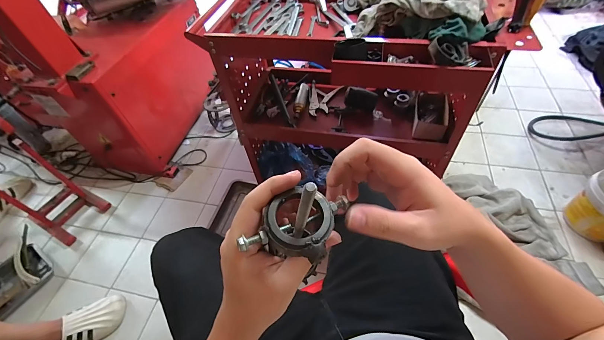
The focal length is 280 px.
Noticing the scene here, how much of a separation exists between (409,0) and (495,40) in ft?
0.628

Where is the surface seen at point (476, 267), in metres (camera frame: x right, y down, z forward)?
(0.162, 0.091, 0.259)

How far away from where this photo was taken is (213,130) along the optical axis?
1.450m

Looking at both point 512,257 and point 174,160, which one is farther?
point 174,160

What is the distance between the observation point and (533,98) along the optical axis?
133.6 cm

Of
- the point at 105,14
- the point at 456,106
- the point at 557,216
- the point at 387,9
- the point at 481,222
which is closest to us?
the point at 481,222

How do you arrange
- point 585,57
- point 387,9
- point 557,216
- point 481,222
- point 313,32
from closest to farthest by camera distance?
point 481,222
point 387,9
point 313,32
point 557,216
point 585,57

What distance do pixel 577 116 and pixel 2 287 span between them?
8.029ft

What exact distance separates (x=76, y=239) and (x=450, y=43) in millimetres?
1440

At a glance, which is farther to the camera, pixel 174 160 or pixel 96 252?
pixel 174 160

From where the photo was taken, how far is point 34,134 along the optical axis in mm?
1366

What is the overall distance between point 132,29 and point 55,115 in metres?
0.455

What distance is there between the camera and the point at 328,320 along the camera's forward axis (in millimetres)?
424

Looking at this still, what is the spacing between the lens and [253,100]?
95.6cm

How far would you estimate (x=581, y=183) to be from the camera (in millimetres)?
1066

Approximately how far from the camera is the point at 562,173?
1122mm

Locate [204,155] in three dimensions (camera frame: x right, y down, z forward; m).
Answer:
(-0.475, -0.070, 1.356)

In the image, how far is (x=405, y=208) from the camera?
212 mm

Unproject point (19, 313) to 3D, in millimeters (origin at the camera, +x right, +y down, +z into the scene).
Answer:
(-947, 482, 931)

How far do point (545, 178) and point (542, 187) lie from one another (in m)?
0.052

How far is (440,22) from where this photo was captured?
55.7 centimetres

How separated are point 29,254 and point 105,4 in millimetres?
1010

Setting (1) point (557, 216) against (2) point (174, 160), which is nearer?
(1) point (557, 216)
